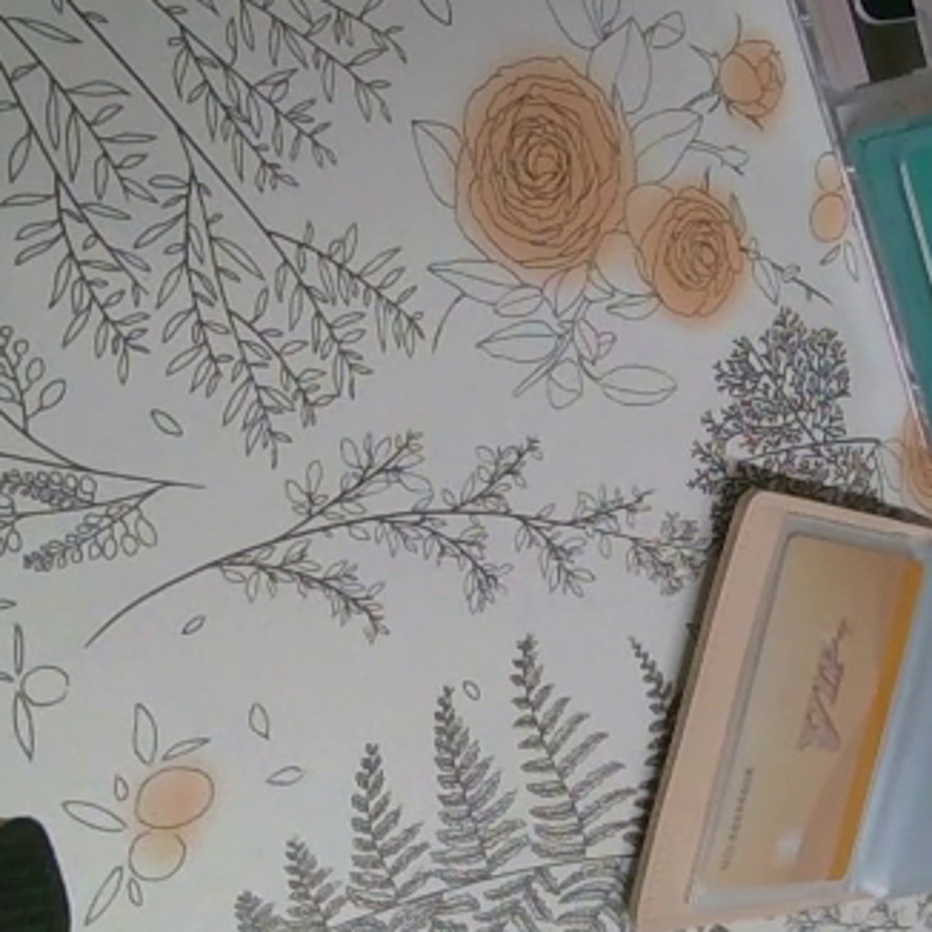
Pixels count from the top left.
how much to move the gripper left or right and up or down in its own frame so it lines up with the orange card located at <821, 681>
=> The sideways and vertical offset from the gripper's axis to the orange card located at <821, 681> is 57 mm right and 95 mm down.
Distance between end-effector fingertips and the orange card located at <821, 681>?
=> The orange card located at <821, 681> is 186 mm away.
